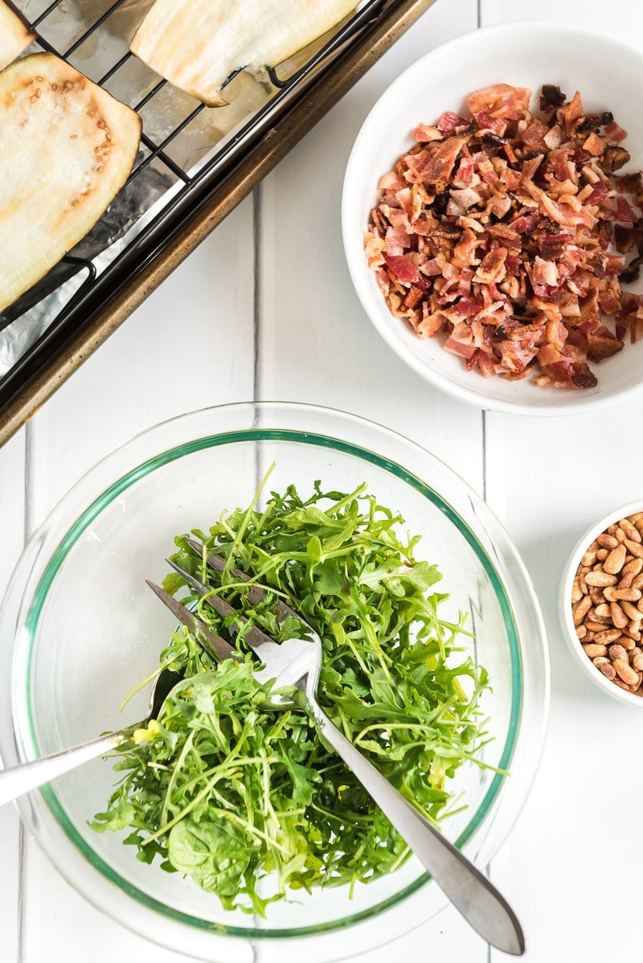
Query: Would the green rim of glass bowl @ 326,444 make it through a 13 cm-wide passage? Reply YES or NO.
Result: NO.
Query: Need to know the nearer one: the green rim of glass bowl @ 326,444 or the metal fork @ 382,792.
Result: metal fork
Query: Which is bigger in real life, the metal fork @ 382,792 or the fork handle @ 432,849?
Result: metal fork
Query: Camera-to-fork handle @ 432,849 range? (in cm) Just the number.
Result: 48.3
Query: Report the point-to-point distance between the fork handle @ 432,849 and the metal fork @ 382,792. (in cm) Just the number.
Result: 2.7
